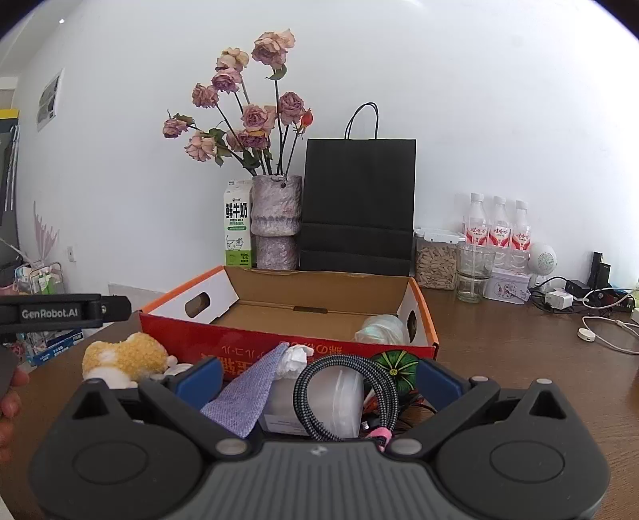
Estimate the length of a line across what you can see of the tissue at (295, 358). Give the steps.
True size ≈ 3.4 cm
Edges: (283, 378), (303, 345)
Size in pixels = √((303 - 283)² + (378 - 345)²) = 39 px
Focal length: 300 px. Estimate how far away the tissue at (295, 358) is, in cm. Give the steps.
Depth = focal length · true size / size in pixels = 300 · 3.4 / 39 = 26.2 cm
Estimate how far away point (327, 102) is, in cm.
67.4
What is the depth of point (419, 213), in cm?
69.9
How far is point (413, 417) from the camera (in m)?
0.260
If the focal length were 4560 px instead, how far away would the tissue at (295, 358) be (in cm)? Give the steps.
Depth = focal length · true size / size in pixels = 4560 · 3.4 / 39 = 397.5 cm
